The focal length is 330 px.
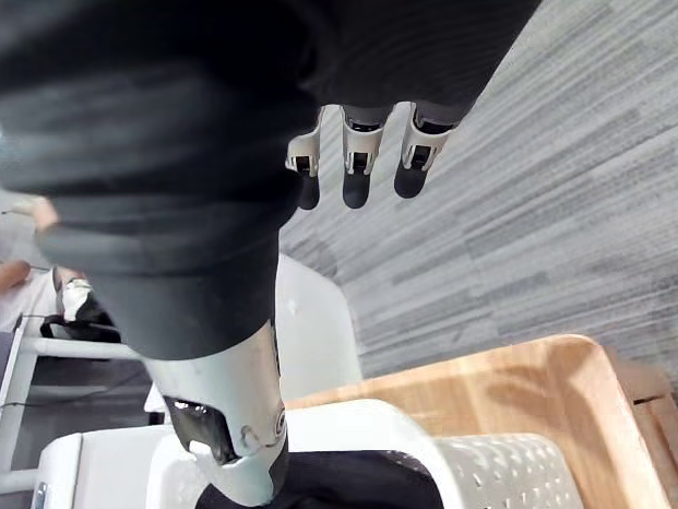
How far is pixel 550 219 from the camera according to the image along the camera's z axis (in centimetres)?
63.3

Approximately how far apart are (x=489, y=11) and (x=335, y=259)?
103.5 cm

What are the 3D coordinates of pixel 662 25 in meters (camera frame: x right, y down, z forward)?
(0.562, -0.398, 0.582)

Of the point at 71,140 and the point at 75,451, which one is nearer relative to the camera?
the point at 71,140

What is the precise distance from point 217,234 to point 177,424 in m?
0.040

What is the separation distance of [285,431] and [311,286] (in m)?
0.850

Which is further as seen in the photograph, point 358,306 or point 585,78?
point 358,306

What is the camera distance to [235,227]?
0.049m

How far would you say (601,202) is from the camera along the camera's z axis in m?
0.580

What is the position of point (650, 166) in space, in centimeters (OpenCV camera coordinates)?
(49.8, -14.0, 54.2)

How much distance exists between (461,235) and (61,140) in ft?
2.611

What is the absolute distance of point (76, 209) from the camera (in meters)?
0.045

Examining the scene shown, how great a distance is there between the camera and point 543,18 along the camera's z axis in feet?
2.485

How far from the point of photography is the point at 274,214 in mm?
53

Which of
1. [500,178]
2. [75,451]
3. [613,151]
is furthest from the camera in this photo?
[500,178]

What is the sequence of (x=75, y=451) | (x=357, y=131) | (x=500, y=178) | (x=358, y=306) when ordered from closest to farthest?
(x=357, y=131) < (x=75, y=451) < (x=500, y=178) < (x=358, y=306)

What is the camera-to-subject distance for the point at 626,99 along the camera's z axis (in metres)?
0.597

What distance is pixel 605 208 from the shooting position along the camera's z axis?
1.880 feet

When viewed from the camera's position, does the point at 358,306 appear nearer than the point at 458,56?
No

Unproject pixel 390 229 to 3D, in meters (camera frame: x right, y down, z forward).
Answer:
(0.145, -0.069, 0.942)

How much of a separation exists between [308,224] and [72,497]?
3.322 ft

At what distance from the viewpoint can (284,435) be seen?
7.5cm

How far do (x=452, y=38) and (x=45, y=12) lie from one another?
0.204ft
